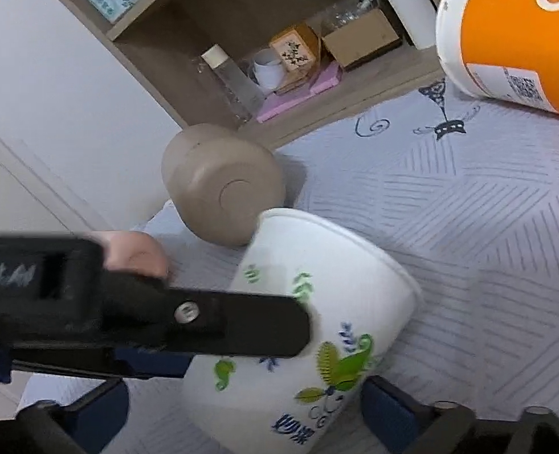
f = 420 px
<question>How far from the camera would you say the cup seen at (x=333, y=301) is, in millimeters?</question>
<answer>The cup seen at (x=333, y=301) has a depth from the camera of 131 millimeters.</answer>
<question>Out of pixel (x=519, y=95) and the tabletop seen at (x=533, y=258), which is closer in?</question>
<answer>Comparing how far pixel (x=519, y=95) and the tabletop seen at (x=533, y=258) are from the camera, the nearer is the tabletop seen at (x=533, y=258).</answer>
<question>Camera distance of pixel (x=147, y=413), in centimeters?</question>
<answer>In this image, the depth of pixel (x=147, y=413) is roughly 22.6 centimeters.</answer>
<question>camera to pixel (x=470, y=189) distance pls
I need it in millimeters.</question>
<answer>Looking through the camera, pixel (x=470, y=189) is about 207 millimeters away.</answer>
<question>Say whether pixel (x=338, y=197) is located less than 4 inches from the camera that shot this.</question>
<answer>No.</answer>
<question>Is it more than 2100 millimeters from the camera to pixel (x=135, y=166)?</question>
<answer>No.</answer>
